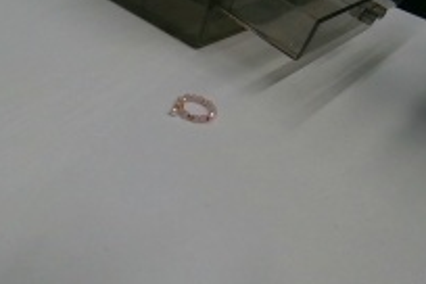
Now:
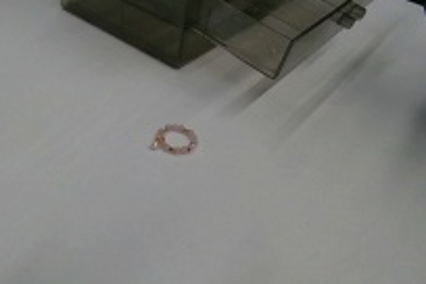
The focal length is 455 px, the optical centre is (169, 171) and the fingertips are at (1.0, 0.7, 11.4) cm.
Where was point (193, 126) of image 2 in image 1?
[212, 98]
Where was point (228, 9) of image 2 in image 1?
out of view
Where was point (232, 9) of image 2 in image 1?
out of view
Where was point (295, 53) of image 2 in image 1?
[319, 37]
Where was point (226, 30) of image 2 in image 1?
[250, 13]
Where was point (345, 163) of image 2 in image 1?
[361, 149]
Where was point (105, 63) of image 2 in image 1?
[123, 37]
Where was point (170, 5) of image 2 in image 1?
out of view
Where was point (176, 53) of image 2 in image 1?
[197, 33]
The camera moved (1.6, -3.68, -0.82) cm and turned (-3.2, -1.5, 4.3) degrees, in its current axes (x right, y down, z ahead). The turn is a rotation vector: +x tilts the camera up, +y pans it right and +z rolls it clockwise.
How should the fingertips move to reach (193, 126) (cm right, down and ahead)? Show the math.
Same point in image 1: (212, 98)
Lens distortion: small
Without the rotation = (212, 98) rotated by (3.2, 1.5, -4.3) degrees = (218, 68)
Shift in y = 68 - 126 = -58 px
Pixels from centre = 68 - 171 = -103 px
Depth = (focal length × move down - pixels from centre × move ahead) / shift = (455 × (-3.68) - (-103) × (-0.82)) / (-58) = (-1674.4 - 84.46) / (-58) = -1758.86 / (-58) = 30.3 cm
Right of the camera = (x - centre x) × depth / focal length = (193 - 169) × 30.3 / 455 = 1.6 cm
Down from the camera = (y - centre y) × depth / focal length = (126 - 171) × 30.3 / 455 = -3.0 cm
From the fingertips = (right, down, depth) - fingertips = (1.6, -3.0, 30.3) - (1.0, 0.7, 11.4) = (0.6, -3.7, 18.9) cm
Is that point where the fingertips would close? no
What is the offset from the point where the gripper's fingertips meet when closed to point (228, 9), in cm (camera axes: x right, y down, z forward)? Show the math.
Same point in image 1: out of view, so can't triangulate
Estimated depth ≈ 30.9 cm
Right of the camera = (x - centre x) × depth / focal length = (228 - 169) × 30.9 / 455 = 4.0 cm
Down from the camera = (y - centre y) × depth / focal length = (9 - 171) × 30.9 / 455 = -11.0 cm
From the fingertips = (right, down, depth) - fingertips = (4.0, -11.0, 30.9) - (1.0, 0.7, 11.4) = (3.0, -11.7, 19.5) cm
Is that point where the fingertips would close? no
